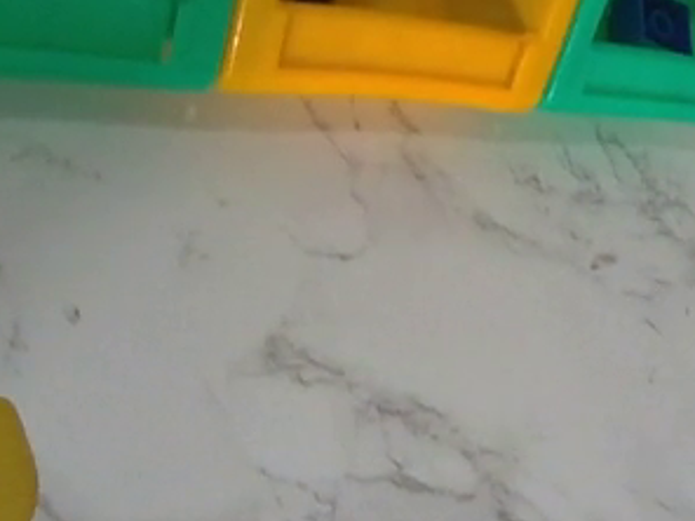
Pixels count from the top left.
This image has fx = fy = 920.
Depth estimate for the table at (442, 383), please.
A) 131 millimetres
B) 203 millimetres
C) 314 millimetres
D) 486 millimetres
C
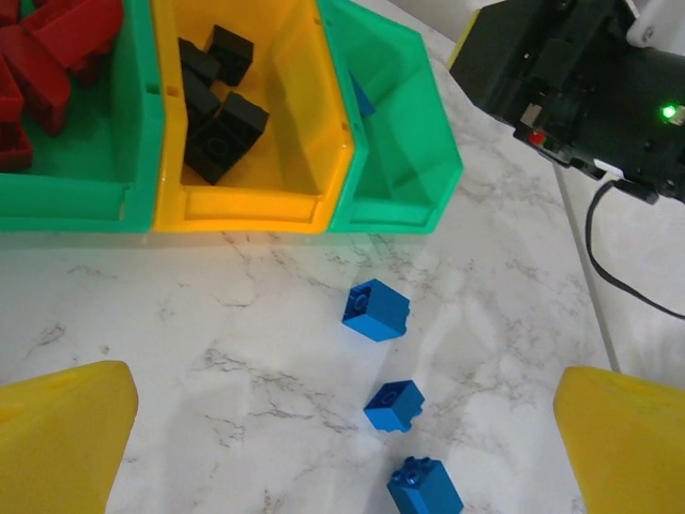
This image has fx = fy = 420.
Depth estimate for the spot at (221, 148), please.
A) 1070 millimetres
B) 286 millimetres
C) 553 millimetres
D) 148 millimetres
B
